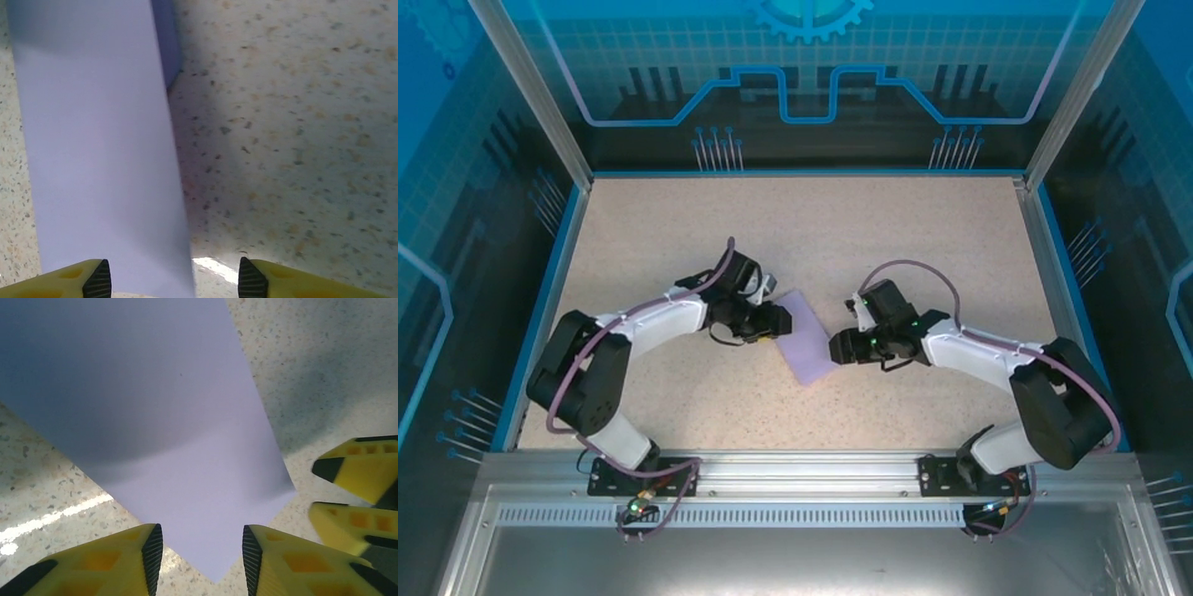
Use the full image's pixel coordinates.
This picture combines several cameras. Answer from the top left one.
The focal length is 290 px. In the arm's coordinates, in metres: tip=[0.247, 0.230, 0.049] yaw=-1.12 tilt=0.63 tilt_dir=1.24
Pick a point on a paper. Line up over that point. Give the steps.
Paper: at (95, 147)
Where the gripper would land: (217, 239)
Gap right in the image ≈ -0.052 m
Gap up in the image ≈ 0.041 m
Image right, in the arm's axes = (cos(yaw), sin(yaw)) = (cos(-1.12), sin(-1.12)) = (0.436, -0.900)
Image up, in the arm's axes = (-sin(yaw), cos(yaw)) = (0.900, 0.436)
Move = gap right × image right + gap up × image up = -0.052 × (0.436, -0.900) + 0.041 × (0.900, 0.436) = (0.014, 0.065) m
Goal = tip + move = (0.247, 0.230) + (0.014, 0.065) = (0.261, 0.295) m
Length of the move = √(0.014² + 0.065²) = 0.066 m
Already lined up (within 0.02 m)? 0.066 ≥ 0.02, so no
